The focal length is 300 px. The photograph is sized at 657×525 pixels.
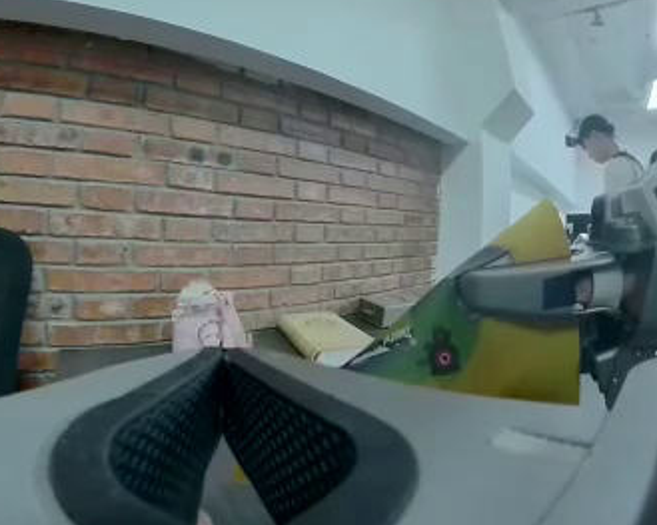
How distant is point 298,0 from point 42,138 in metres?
0.67

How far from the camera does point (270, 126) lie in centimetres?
72.6

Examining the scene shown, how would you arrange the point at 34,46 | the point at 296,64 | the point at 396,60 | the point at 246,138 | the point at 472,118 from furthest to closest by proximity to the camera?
the point at 472,118 → the point at 396,60 → the point at 246,138 → the point at 296,64 → the point at 34,46

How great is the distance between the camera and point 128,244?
52.5cm

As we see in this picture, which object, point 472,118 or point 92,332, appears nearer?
point 92,332

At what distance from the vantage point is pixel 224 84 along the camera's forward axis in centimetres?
61.3

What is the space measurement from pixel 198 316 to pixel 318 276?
0.45 m

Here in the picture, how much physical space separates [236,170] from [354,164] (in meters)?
0.43

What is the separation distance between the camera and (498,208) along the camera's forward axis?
1411mm

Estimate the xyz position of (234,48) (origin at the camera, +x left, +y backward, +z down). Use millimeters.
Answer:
(167, -503, -440)

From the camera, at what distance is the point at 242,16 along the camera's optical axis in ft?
1.57

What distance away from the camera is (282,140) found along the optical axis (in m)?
0.76

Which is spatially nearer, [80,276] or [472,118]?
[80,276]

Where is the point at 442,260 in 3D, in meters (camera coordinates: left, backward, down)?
(-0.510, -1.420, -0.001)

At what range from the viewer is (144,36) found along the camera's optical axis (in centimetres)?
40.4

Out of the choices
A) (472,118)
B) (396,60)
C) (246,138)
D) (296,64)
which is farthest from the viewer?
(472,118)

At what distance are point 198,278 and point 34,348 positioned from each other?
1.288ft

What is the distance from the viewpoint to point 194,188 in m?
0.61

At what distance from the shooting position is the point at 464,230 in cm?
135.2

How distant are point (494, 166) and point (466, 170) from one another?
0.16 metres

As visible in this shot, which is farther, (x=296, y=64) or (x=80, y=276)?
(x=296, y=64)

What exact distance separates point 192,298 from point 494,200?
4.442ft

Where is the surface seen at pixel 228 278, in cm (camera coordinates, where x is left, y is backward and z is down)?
(23.7, -71.0, 4.4)
